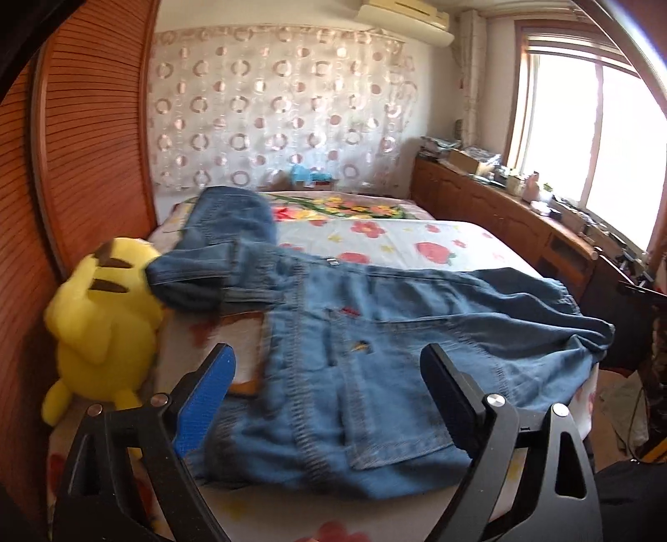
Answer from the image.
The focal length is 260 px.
In camera coordinates, point (290,203) has a depth of 120.7 cm.
In camera coordinates, point (174,470) has a depth of 4.1 cm.
In camera coordinates, point (229,396) has a depth of 14.3 cm.
In camera coordinates, point (277,344) has a depth of 17.4 cm.
In camera coordinates, point (147,314) has a depth of 42.1 cm.
In camera coordinates, point (184,331) has a depth of 22.8 cm.
